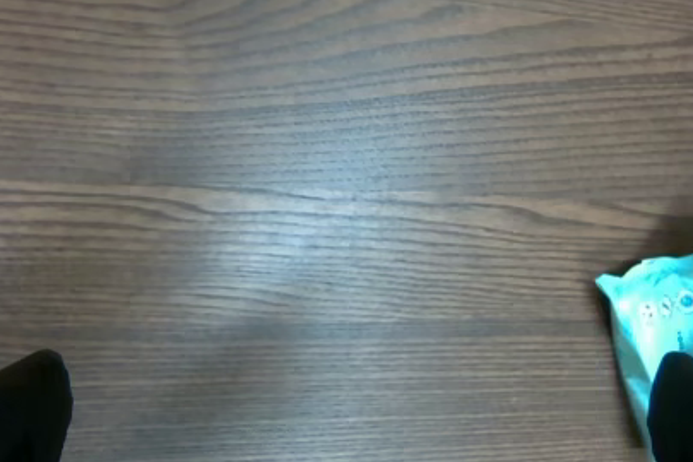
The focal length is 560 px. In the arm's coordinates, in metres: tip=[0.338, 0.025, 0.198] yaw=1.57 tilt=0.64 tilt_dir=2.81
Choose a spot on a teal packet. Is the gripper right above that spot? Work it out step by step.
Teal packet: at (669, 295)
Going straight down, the gripper lands at: (256, 306)
Gap right in the image ≈ 0.242 m
Gap up in the image ≈ 0.006 m
Image right, in the arm's axes = (cos(yaw), sin(yaw)) = (cos(1.57), sin(1.57)) = (0.001, 1.000)
Image up, in the arm's axes = (-sin(yaw), cos(yaw)) = (-1.000, 0.001)
Move = gap right × image right + gap up × image up = 0.242 × (0.001, 1.000) + 0.006 × (-1.000, 0.001) = (-0.006, 0.242) m
Goal = tip + move = (0.338, 0.025) + (-0.006, 0.242) = (0.332, 0.267) m
Length of the move = √((-0.006)² + 0.242²) = 0.242 m
Lined up (within 0.02 m)? 0.242 ≥ 0.02, so no
